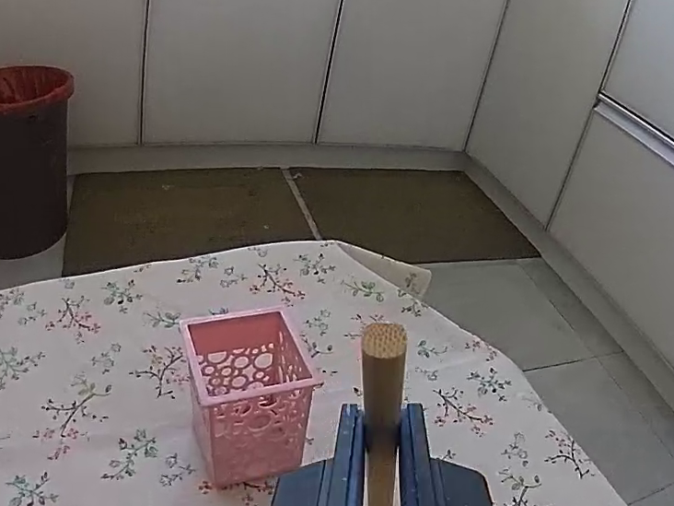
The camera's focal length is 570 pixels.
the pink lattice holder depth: 348mm
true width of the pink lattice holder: 75mm
